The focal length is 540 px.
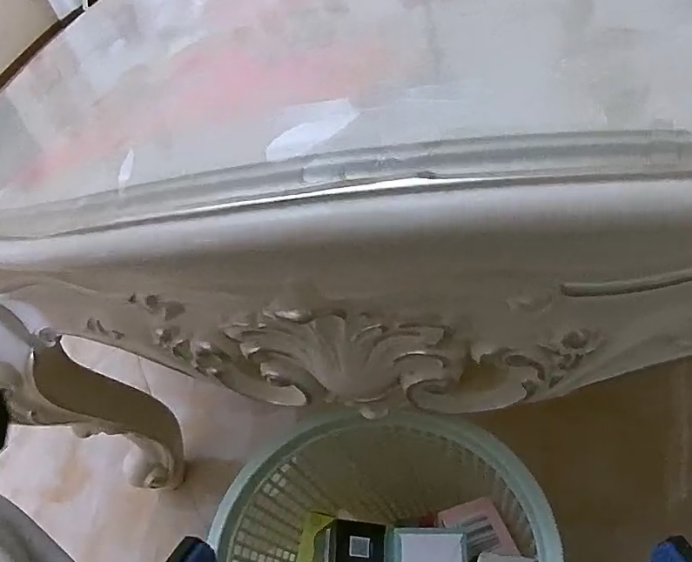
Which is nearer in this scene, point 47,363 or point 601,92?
point 601,92

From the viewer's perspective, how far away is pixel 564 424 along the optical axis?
0.54 metres

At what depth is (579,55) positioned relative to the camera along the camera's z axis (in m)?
0.16

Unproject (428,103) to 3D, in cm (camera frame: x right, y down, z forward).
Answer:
(2.4, -5.6, 15.9)

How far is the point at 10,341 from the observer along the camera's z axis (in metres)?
0.39

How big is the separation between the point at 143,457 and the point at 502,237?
59.2cm

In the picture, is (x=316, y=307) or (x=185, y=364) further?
(x=185, y=364)

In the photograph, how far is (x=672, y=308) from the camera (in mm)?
202

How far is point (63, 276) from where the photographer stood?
21.8 cm

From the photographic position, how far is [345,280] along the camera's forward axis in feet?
0.67

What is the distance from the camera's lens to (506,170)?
0.14m

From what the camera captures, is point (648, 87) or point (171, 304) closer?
point (648, 87)

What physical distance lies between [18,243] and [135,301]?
90 mm

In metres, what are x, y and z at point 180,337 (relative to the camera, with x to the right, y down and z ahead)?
(-0.101, 0.031, 0.313)

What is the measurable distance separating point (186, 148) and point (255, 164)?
0.128 feet

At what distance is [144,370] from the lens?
0.81 m

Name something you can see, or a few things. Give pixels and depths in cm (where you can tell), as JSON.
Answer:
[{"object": "marble-topped table", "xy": [427, 37], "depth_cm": 19.1}, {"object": "pale green mesh waste basket", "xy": [245, 515]}]

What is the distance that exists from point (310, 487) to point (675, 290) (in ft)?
1.04
